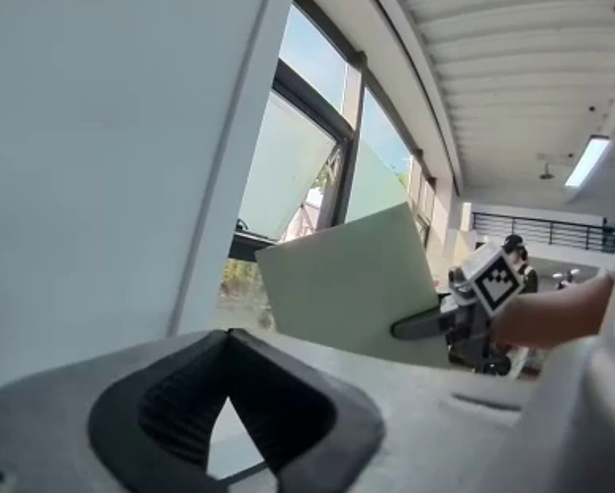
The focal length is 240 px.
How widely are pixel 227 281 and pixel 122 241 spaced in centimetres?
67.4

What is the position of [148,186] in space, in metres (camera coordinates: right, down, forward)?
(-0.320, -0.122, 0.402)

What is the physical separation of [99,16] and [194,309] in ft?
2.33

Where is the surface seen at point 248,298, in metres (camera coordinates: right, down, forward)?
(-0.285, 0.266, 1.165)

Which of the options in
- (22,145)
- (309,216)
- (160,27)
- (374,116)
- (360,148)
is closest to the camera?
(22,145)

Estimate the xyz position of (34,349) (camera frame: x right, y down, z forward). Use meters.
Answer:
(-0.517, 0.239, 0.261)

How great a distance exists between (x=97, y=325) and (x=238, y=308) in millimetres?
780

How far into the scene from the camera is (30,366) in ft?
0.84

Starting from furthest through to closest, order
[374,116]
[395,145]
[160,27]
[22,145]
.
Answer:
[395,145] → [374,116] → [160,27] → [22,145]

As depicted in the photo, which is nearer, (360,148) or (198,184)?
(198,184)

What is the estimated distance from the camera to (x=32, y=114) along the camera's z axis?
190 mm

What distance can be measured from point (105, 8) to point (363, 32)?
64.82 inches

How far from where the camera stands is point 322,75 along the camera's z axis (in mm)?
1339

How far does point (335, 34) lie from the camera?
4.311ft

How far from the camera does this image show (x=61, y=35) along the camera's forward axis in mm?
177

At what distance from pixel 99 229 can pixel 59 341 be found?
10.39 inches

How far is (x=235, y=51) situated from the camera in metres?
0.49

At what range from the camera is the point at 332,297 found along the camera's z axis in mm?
352

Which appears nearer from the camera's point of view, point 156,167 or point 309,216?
point 156,167

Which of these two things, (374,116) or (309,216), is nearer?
(309,216)

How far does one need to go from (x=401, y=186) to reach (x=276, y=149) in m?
1.91

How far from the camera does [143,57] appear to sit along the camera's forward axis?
1.052 feet

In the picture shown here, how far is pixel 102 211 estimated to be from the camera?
338mm
